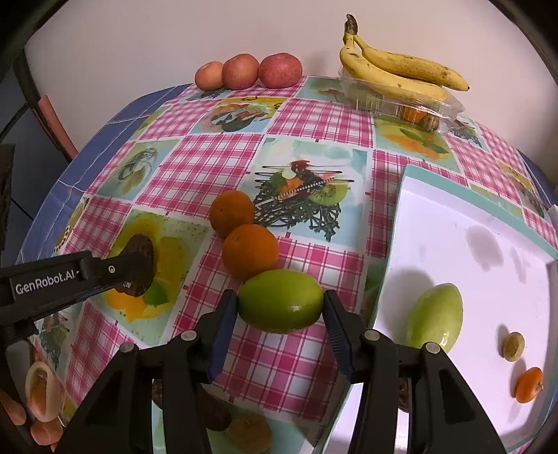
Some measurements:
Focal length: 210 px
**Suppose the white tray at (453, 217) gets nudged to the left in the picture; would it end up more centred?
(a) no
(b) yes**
b

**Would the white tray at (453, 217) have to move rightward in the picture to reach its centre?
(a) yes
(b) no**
b

